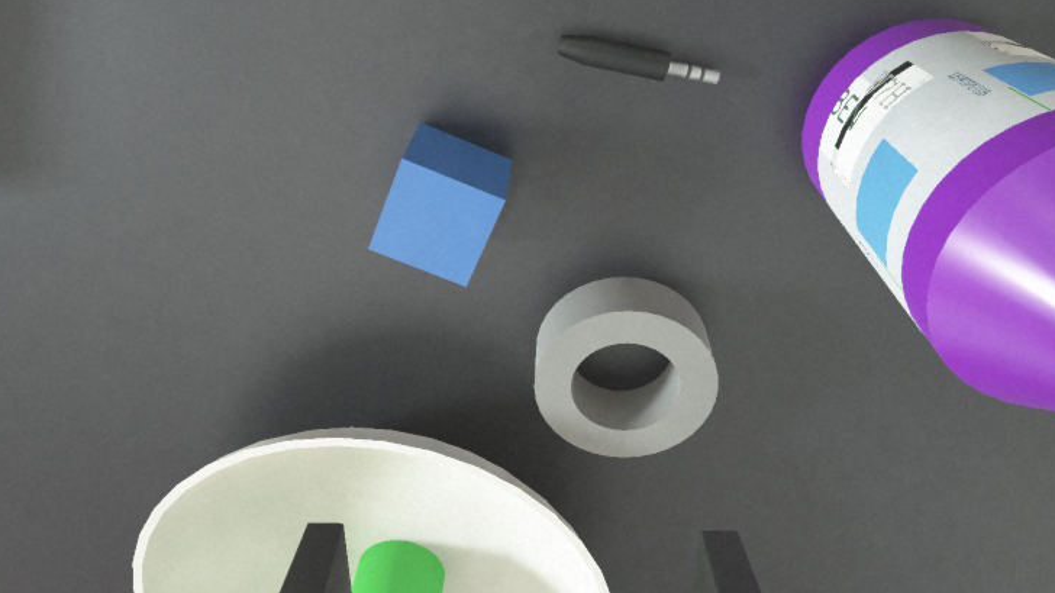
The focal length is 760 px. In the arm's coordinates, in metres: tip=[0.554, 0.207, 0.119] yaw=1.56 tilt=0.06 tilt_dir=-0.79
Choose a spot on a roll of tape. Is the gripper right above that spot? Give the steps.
Roll of tape: at (626, 411)
Going straight down, the gripper lands at: (538, 263)
Offset right in the picture: about 0.029 m
Offset up in the picture: about -0.047 m
Picture right, in the arm's axes = (cos(yaw), sin(yaw)) = (cos(1.56), sin(1.56)) = (0.011, 1.000)
Picture up, in the arm's axes = (-sin(yaw), cos(yaw)) = (-1.000, 0.011)
Move = offset right * picture right + offset up * picture up = 0.029 * (0.011, 1.000) + (-0.047) * (-1.000, 0.011) = (0.047, 0.028) m
New position = tip + move = (0.554, 0.207) + (0.047, 0.028) = (0.601, 0.235) m
Length of the move = sqrt(0.047^2 + 0.028^2) = 0.055 m
Lined up (within 0.02 m)? 0.055 >= 0.02, so no
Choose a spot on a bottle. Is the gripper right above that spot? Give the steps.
Bottle: at (983, 205)
Going straight down, the gripper lands at: (538, 263)
Offset right in the picture: about 0.074 m
Offset up in the picture: about 0.058 m
Picture right, in the arm's axes = (cos(yaw), sin(yaw)) = (cos(1.56), sin(1.56)) = (0.011, 1.000)
Picture up, in the arm's axes = (-sin(yaw), cos(yaw)) = (-1.000, 0.011)
Move = offset right * picture right + offset up * picture up = 0.074 * (0.011, 1.000) + 0.058 * (-1.000, 0.011) = (-0.057, 0.075) m
New position = tip + move = (0.554, 0.207) + (-0.057, 0.075) = (0.497, 0.282) m
Length of the move = sqrt((-0.057)^2 + 0.075^2) = 0.094 m
Lined up (within 0.02 m)? 0.094 >= 0.02, so no
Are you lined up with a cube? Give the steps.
Cube: at (442, 205)
Going straight down, the gripper lands at: (538, 263)
Offset right in the picture: about -0.024 m
Offset up in the picture: about 0.031 m
Picture right, in the arm's axes = (cos(yaw), sin(yaw)) = (cos(1.56), sin(1.56)) = (0.011, 1.000)
Picture up, in the arm's axes = (-sin(yaw), cos(yaw)) = (-1.000, 0.011)
Move = offset right * picture right + offset up * picture up = -0.024 * (0.011, 1.000) + 0.031 * (-1.000, 0.011) = (-0.031, -0.024) m
New position = tip + move = (0.554, 0.207) + (-0.031, -0.024) = (0.523, 0.183) m
Length of the move = sqrt((-0.031)^2 + (-0.024)^2) = 0.039 m
Lined up (within 0.02 m)? 0.039 >= 0.02, so no
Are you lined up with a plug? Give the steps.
Plug: at (629, 58)
Going straight down, the gripper lands at: (538, 263)
Offset right in the picture: about 0.021 m
Offset up in the picture: about 0.063 m
Picture right, in the arm's axes = (cos(yaw), sin(yaw)) = (cos(1.56), sin(1.56)) = (0.011, 1.000)
Picture up, in the arm's axes = (-sin(yaw), cos(yaw)) = (-1.000, 0.011)
Move = offset right * picture right + offset up * picture up = 0.021 * (0.011, 1.000) + 0.063 * (-1.000, 0.011) = (-0.063, 0.022) m
New position = tip + move = (0.554, 0.207) + (-0.063, 0.022) = (0.491, 0.229) m
Length of the move = sqrt((-0.063)^2 + 0.022^2) = 0.067 m
Lined up (within 0.02 m)? 0.067 >= 0.02, so no
